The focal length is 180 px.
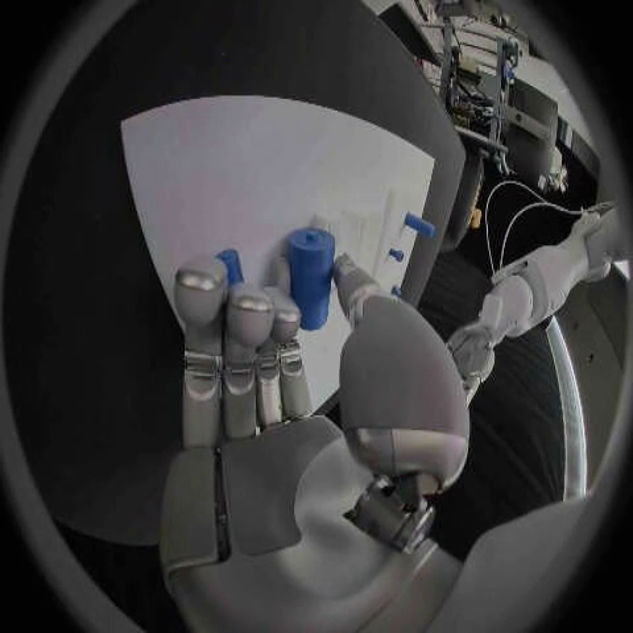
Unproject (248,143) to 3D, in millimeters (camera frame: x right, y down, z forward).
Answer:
(-34, -75, 74)

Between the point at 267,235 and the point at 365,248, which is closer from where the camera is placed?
the point at 267,235

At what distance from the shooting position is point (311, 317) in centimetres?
13.8

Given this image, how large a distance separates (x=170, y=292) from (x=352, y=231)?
0.15m

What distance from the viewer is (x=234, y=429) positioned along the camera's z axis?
0.08 meters

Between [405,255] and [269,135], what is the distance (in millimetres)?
287

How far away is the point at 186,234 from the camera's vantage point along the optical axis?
3.01 inches

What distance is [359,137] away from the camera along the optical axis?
113 millimetres

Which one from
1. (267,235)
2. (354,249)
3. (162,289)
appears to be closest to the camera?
(162,289)

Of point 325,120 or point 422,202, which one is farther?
point 422,202

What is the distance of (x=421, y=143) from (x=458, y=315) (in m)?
1.57

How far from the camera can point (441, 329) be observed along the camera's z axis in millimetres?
1126

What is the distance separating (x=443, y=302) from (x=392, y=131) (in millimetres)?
1628

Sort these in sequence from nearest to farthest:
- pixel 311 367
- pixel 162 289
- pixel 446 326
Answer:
pixel 162 289 → pixel 311 367 → pixel 446 326

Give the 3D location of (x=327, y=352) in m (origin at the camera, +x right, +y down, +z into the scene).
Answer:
(0.024, 0.043, 0.247)

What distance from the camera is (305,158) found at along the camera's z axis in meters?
0.10

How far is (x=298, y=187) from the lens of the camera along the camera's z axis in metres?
0.11

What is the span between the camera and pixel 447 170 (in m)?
0.29

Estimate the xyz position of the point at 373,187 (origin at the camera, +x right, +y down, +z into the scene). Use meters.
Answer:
(0.062, -0.101, 0.151)

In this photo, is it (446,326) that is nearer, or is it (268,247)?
(268,247)

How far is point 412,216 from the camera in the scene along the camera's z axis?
0.676 feet

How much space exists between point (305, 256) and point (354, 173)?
3.15 inches

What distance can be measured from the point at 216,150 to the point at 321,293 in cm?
9.8
